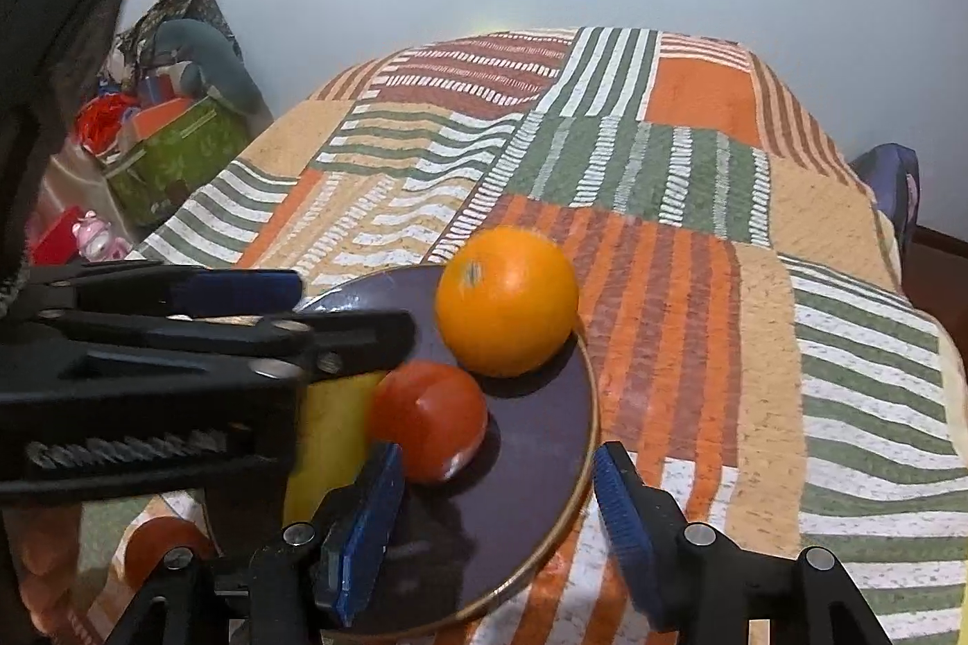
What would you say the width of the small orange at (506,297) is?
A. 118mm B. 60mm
B

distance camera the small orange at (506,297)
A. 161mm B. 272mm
A

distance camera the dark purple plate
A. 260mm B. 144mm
B

